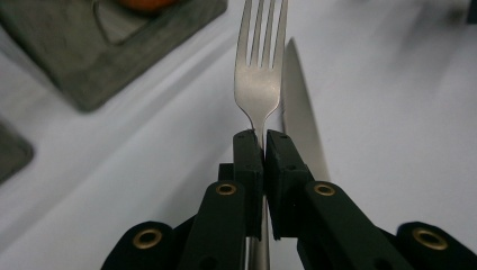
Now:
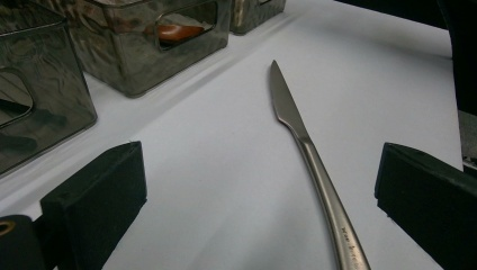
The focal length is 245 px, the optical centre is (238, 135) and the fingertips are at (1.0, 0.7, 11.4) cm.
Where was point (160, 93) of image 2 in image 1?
[126, 103]
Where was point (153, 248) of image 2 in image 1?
out of view
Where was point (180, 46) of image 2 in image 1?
[146, 30]
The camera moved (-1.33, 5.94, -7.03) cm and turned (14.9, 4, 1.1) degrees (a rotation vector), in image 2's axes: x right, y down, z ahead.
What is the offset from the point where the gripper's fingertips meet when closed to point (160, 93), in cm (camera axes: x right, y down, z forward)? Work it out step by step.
Same point in image 1: (126, 103)
Lens distortion: small
Corrected for the turn = (126, 103) rotated by (-14.9, -4, -1.1) degrees = (104, 170)
Parallax in y = 170 - 93 = 77 px
Pixels from centre = 170 - 135 = 35 px
Depth = (focal length * move down - pixels from centre * move ahead) / parallax = (245 * 5.94 - 35 * (-7.03)) / 77 = (1455.3 - (-246.05)) / 77 = 1701.35 / 77 = 22.1 cm
Right of the camera = (x - centre x) * depth / focal length = (160 - 238) * 22.1 / 245 = -7.0 cm
Down from the camera = (y - centre y) * depth / focal length = (93 - 135) * 22.1 / 245 = -3.8 cm
Offset = (right, down, depth) - fingertips = (-7.0, -3.8, 22.1) - (1.0, 0.7, 11.4) = (-8.0, -4.5, 10.7) cm
Would the fingertips close on that exact spot? no
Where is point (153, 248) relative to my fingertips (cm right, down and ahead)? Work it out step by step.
Same point in image 1: out of view, so can't triangulate
Depth: about 13.2 cm
Right of the camera = (x - centre x) * depth / focal length = (153 - 238) * 13.2 / 245 = -4.6 cm
Down from the camera = (y - centre y) * depth / focal length = (248 - 135) * 13.2 / 245 = 6.1 cm
Offset = (right, down, depth) - fingertips = (-4.6, 6.1, 13.2) - (1.0, 0.7, 11.4) = (-5.6, 5.4, 1.8) cm
Would the fingertips close on that exact spot? no
